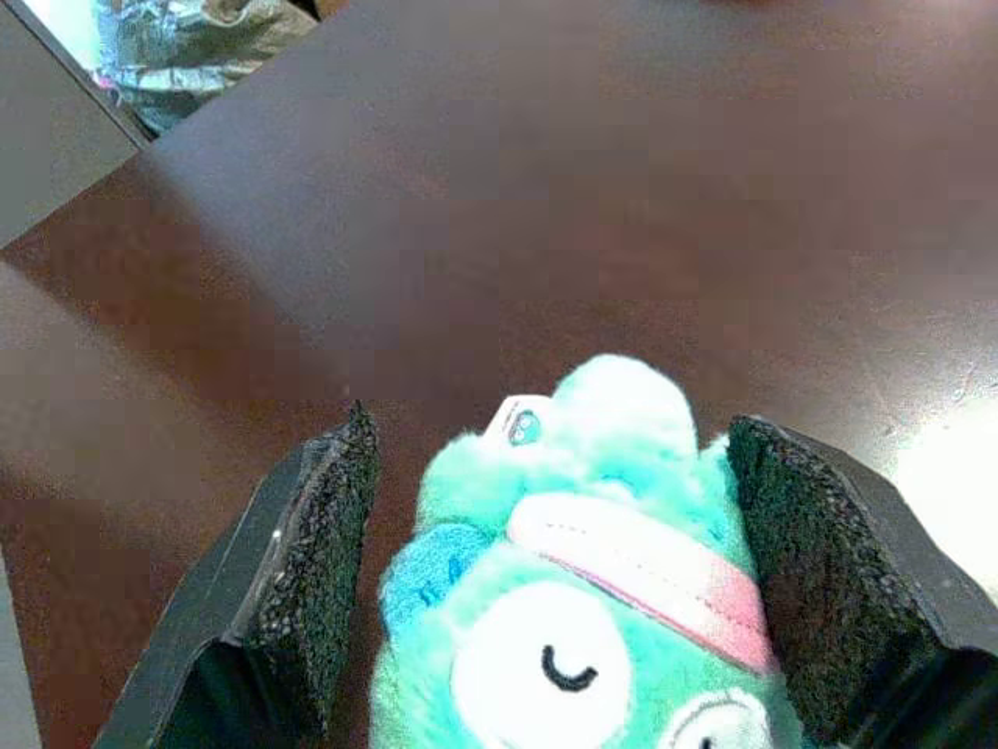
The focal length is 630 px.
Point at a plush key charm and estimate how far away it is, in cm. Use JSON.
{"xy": [579, 610], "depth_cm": 8.8}
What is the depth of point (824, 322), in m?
0.14
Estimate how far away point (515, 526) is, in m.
0.10
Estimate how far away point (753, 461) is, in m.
0.10
